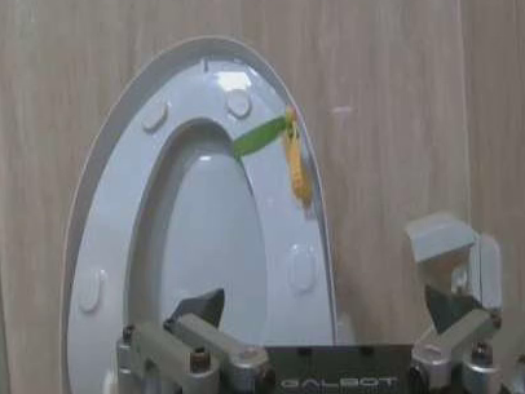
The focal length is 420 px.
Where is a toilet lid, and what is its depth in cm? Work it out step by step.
Pixel: (179, 218)
Endpoints: (66, 248), (323, 218)
Size in pixels = sqrt((323 - 66)^2 + (248 - 218)^2) = 259 px
True size: about 38.0 cm
Distance from the camera = focal length * true size / size in pixels = 420 * 38.0 / 259 = 61.6 cm
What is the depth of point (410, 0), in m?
0.89
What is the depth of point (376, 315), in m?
0.89
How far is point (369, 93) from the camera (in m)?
0.90
